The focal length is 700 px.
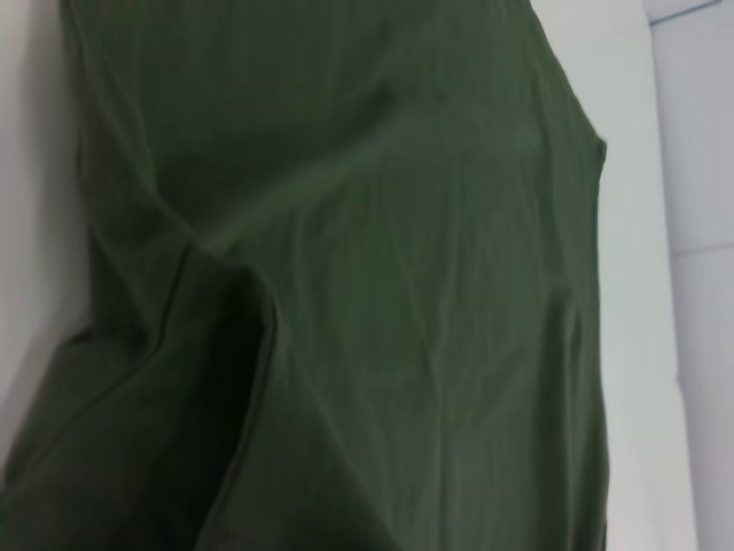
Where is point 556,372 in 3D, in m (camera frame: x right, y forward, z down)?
(0.131, 0.467, 0.062)

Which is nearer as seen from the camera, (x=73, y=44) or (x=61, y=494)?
(x=61, y=494)

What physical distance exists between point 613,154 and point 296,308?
0.574 m

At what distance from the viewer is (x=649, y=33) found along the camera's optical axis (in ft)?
3.347

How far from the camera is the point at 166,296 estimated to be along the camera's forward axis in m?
0.198

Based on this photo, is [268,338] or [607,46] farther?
[607,46]

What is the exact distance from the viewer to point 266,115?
26.3cm

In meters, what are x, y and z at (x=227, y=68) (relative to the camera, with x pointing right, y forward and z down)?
(-0.047, 0.249, -0.075)

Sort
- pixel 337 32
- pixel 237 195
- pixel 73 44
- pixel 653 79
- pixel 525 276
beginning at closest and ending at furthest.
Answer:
pixel 73 44 < pixel 237 195 < pixel 337 32 < pixel 525 276 < pixel 653 79

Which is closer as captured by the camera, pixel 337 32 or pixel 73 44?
pixel 73 44

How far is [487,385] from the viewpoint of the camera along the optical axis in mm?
388

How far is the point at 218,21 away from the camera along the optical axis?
0.249 m

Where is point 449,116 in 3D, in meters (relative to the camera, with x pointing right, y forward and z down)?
(0.051, 0.400, -0.093)

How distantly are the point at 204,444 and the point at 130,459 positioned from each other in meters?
0.026

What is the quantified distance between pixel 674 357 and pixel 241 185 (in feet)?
2.384

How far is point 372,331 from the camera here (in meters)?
0.300

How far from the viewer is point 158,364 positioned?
19.4 centimetres

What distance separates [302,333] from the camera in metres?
0.260

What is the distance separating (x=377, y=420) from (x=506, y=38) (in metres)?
0.329

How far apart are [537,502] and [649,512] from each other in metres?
0.270

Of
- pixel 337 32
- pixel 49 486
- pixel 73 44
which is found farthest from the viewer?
pixel 337 32

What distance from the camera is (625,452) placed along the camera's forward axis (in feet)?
1.950
